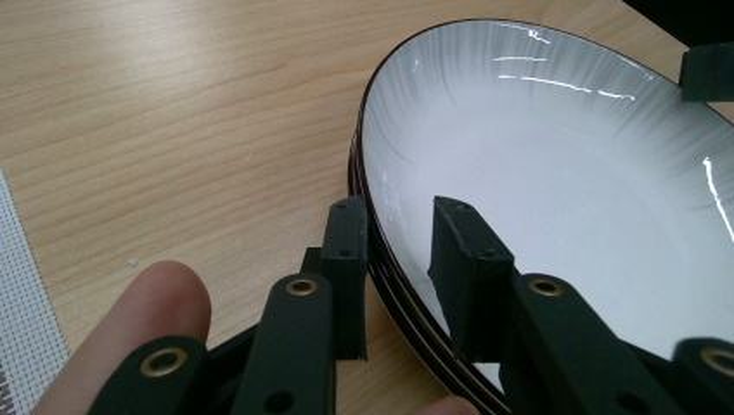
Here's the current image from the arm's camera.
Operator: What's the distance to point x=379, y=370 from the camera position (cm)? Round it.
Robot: 13 cm
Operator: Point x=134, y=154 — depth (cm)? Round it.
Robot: 15 cm
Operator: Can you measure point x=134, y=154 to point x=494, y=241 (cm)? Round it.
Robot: 14 cm
